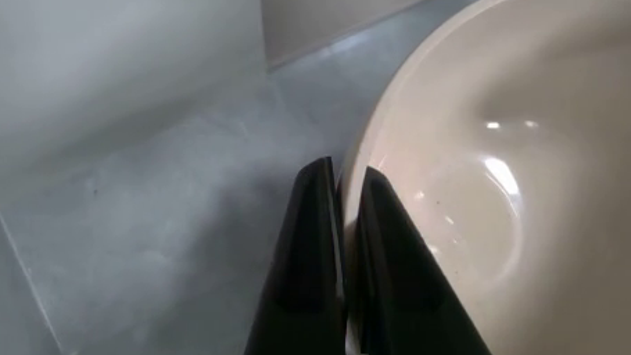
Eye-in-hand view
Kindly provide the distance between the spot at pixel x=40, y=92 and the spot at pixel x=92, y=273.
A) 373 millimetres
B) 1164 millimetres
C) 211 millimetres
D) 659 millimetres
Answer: A)
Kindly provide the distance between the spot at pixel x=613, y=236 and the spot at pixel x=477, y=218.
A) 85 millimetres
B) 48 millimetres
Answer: B)
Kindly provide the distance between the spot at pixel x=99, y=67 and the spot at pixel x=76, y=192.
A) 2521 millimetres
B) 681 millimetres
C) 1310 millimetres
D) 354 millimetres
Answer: D)
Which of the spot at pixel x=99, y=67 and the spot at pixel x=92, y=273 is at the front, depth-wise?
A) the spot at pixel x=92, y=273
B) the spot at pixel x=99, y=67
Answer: B)
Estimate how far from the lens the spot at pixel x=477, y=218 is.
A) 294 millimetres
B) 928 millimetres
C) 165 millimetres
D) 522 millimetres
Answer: C)
